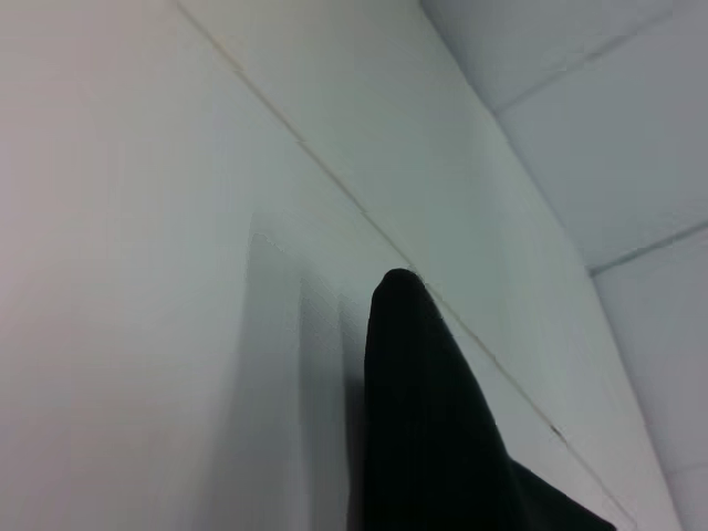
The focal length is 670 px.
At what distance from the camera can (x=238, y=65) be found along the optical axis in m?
0.32

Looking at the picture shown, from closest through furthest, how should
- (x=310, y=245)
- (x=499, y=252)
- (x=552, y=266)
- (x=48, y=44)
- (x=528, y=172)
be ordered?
(x=48, y=44) → (x=310, y=245) → (x=499, y=252) → (x=552, y=266) → (x=528, y=172)

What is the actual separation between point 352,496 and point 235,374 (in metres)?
0.07

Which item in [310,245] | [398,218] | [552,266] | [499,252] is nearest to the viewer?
[310,245]

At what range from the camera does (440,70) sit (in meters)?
0.79

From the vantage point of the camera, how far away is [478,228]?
60.1cm

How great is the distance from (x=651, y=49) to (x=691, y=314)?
1.289 feet

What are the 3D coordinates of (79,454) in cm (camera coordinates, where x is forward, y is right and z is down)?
(15.4, -6.1, 4.2)

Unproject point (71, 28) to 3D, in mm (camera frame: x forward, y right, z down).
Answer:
(223, -90, -79)

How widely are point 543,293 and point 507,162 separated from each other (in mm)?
253

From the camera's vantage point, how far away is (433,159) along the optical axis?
22.30 inches

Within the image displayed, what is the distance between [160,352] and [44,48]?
101mm

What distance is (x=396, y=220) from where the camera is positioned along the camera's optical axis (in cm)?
42.0

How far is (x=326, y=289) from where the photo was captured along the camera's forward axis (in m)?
0.30

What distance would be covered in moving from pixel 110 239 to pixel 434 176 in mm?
384

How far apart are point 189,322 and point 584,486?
1.419 feet

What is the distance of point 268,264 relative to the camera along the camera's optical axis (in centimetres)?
26.3

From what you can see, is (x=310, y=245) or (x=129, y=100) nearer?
(x=129, y=100)

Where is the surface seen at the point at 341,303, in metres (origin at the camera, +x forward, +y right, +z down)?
(0.303, -0.002, 0.015)

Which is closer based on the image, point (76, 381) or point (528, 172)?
point (76, 381)

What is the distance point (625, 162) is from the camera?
102.3 cm

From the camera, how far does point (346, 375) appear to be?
0.28m
